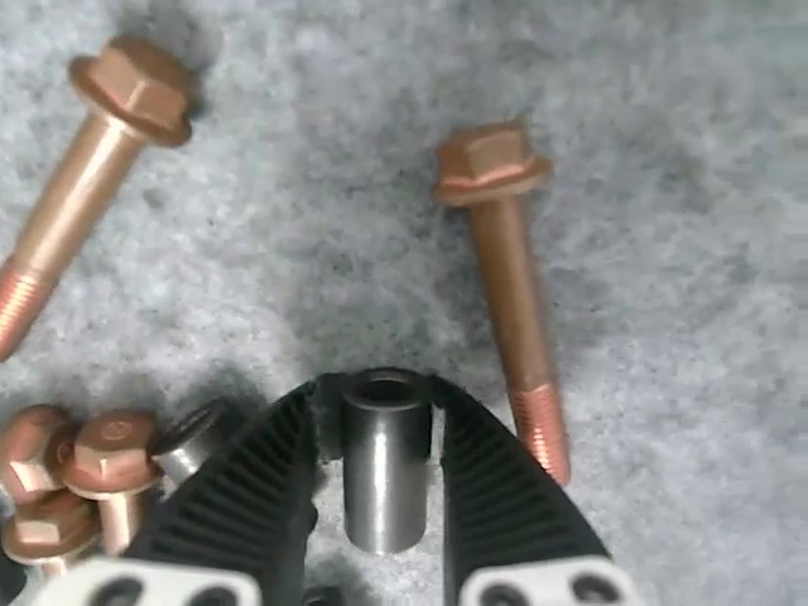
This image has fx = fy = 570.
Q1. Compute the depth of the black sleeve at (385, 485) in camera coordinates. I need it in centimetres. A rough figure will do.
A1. around 11 cm

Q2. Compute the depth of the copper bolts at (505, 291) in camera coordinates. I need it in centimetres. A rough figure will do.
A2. around 10 cm

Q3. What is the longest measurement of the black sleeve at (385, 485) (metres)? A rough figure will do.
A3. around 0.04 m

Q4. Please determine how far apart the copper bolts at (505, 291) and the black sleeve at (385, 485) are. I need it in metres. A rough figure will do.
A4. around 0.04 m

